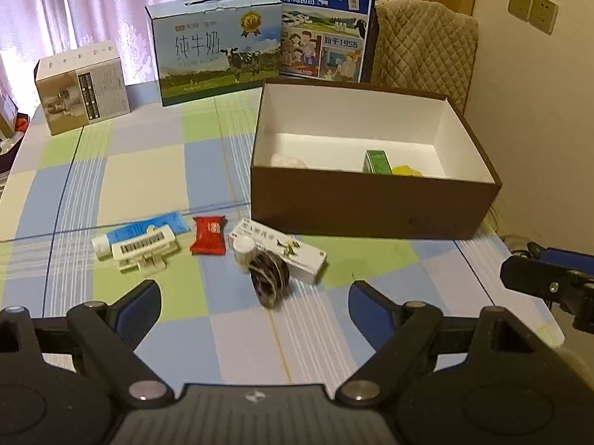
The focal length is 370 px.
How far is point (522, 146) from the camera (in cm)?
85.4
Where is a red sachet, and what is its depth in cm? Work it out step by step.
Location: (209, 235)
Edges: (207, 254), (208, 215)
Size in pixels = √((208 - 207)² + (254 - 215)²) = 39 px
Real size ≈ 5.5 cm
Distance = focal length × real size / size in pixels = 370 × 5.5 / 39 = 52.2 cm
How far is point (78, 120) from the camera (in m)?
0.684
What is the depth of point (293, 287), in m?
0.444
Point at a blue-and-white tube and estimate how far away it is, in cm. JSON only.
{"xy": [125, 233], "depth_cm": 48.3}
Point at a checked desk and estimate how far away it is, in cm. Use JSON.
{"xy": [148, 160], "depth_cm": 62.2}
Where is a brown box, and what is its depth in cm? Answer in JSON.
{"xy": [368, 205], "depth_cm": 45.4}
